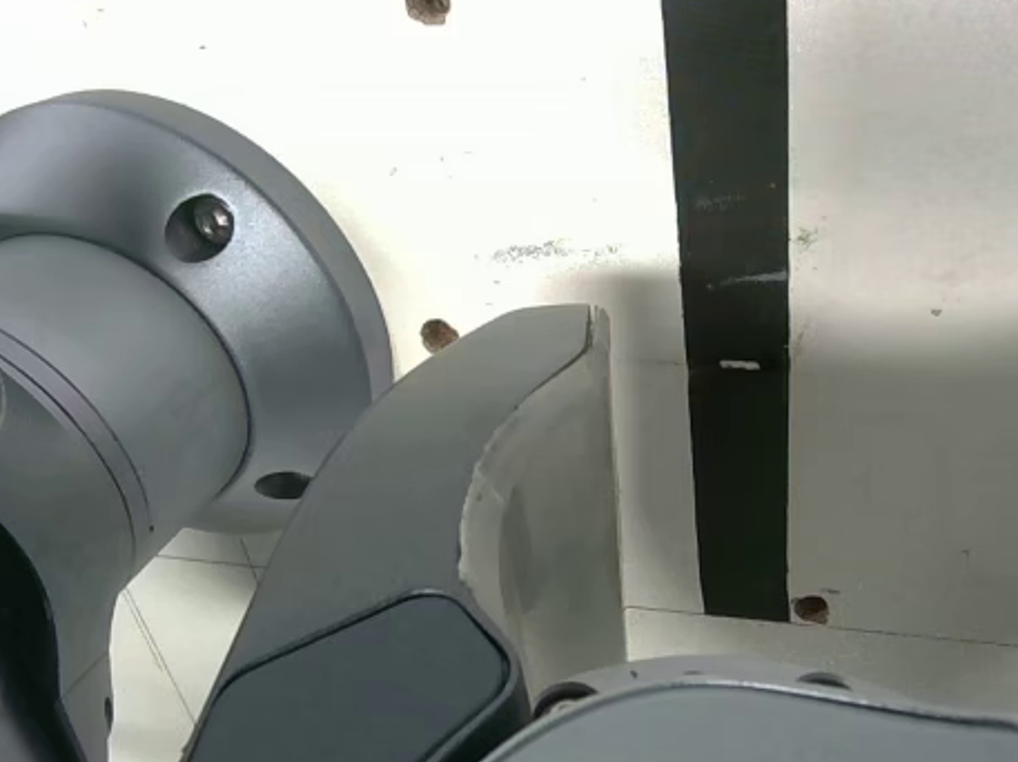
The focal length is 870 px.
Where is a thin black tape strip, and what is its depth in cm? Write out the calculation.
Position in the image: (725, 259)
Edges: (680, 255), (787, 255)
Span in pixels = 787 − 680 = 107 px
Actual span ≈ 1.9 cm
Distance = focal length × actual span / span in pixels = 870 × 1.9 / 107 = 15.4 cm
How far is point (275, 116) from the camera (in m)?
0.167
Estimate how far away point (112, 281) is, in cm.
15.9
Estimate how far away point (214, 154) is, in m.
0.163
